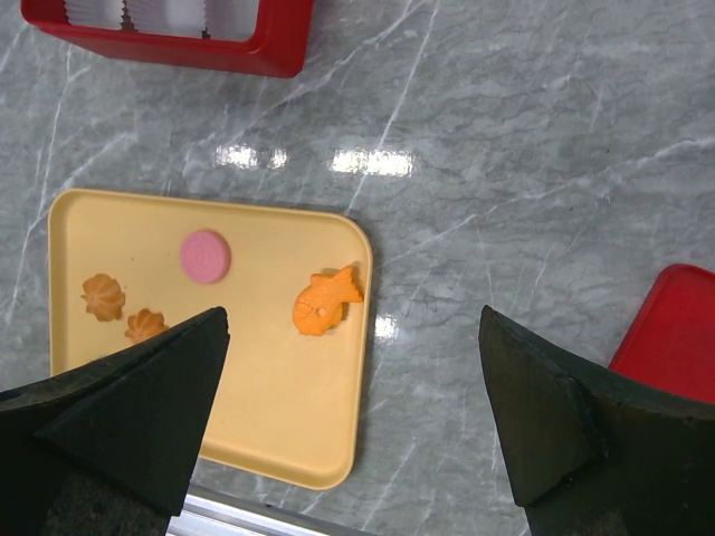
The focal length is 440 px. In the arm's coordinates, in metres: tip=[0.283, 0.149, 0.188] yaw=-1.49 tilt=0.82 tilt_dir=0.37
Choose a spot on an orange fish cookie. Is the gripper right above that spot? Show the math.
Orange fish cookie: at (318, 309)
Going straight down, the gripper lands at: (432, 268)
Gap right in the image ≈ -0.082 m
Gap up in the image ≈ -0.032 m
Image right, in the arm's axes = (cos(yaw), sin(yaw)) = (cos(-1.49), sin(-1.49)) = (0.081, -0.997)
Image up, in the arm's axes = (-sin(yaw), cos(yaw)) = (0.997, 0.081)
Move = gap right * image right + gap up * image up = -0.082 * (0.081, -0.997) + (-0.032) * (0.997, 0.081) = (-0.039, 0.079) m
New position = tip + move = (0.283, 0.149) + (-0.039, 0.079) = (0.244, 0.228) m
Length of the move = sqrt((-0.039)^2 + 0.079^2) = 0.088 m
Lined up (within 0.02 m)? 0.088 >= 0.02, so no
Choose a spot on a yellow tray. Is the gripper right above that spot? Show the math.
Yellow tray: at (284, 415)
Going straight down, the gripper lands at: (432, 268)
Gap right in the image ≈ -0.121 m
Gap up in the image ≈ -0.126 m
Image right, in the arm's axes = (cos(yaw), sin(yaw)) = (cos(-1.49), sin(-1.49)) = (0.081, -0.997)
Image up, in the arm's axes = (-sin(yaw), cos(yaw)) = (0.997, 0.081)
Move = gap right * image right + gap up * image up = -0.121 * (0.081, -0.997) + (-0.126) * (0.997, 0.081) = (-0.135, 0.110) m
New position = tip + move = (0.283, 0.149) + (-0.135, 0.110) = (0.148, 0.259) m
Length of the move = sqrt((-0.135)^2 + 0.110^2) = 0.174 m
Lined up (within 0.02 m)? 0.174 >= 0.02, so no
